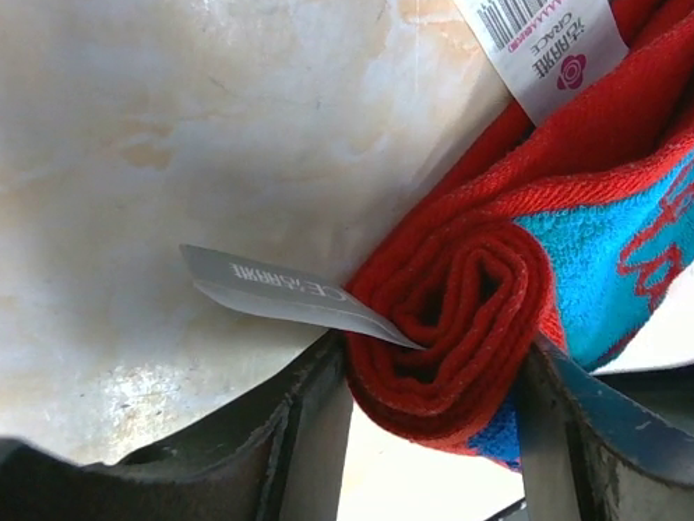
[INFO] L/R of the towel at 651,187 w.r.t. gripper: right
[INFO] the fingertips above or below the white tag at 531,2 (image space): below
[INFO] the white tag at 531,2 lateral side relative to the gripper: right
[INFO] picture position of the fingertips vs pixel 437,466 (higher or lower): higher
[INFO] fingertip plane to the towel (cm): 4
